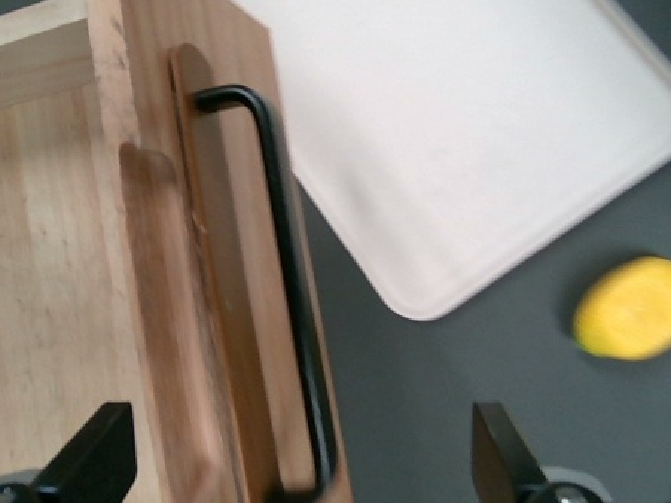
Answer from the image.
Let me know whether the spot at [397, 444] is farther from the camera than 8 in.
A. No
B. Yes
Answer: B
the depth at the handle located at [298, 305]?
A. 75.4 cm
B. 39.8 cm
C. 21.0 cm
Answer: C
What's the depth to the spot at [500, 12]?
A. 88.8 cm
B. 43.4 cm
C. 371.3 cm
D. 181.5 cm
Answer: B
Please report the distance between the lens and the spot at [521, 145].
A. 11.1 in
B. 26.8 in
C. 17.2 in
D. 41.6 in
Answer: C
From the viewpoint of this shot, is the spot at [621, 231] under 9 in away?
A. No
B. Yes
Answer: A
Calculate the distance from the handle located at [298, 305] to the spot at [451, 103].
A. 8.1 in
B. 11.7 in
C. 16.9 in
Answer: B
